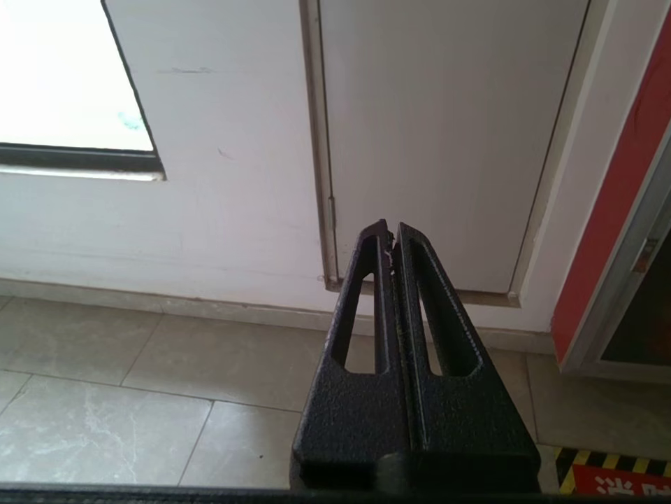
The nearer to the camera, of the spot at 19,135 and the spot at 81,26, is the spot at 81,26.
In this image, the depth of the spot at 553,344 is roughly 1.3 meters.
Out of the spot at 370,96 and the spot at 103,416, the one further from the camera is the spot at 103,416.
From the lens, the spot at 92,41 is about 1.1 meters away.
